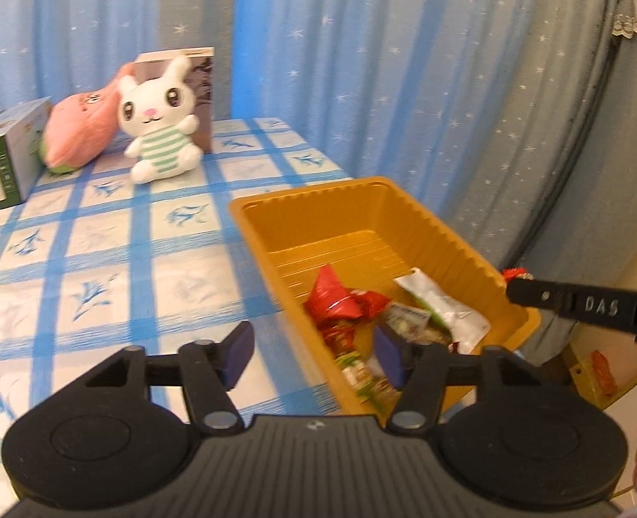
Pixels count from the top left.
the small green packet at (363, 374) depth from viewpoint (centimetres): 25.8
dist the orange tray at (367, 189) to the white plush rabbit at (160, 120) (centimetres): 31.8
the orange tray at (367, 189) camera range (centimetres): 41.1
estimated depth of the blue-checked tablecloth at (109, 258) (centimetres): 32.7
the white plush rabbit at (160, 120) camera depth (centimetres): 40.4
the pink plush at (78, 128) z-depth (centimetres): 40.1
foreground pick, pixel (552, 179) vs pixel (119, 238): pixel (119, 238)
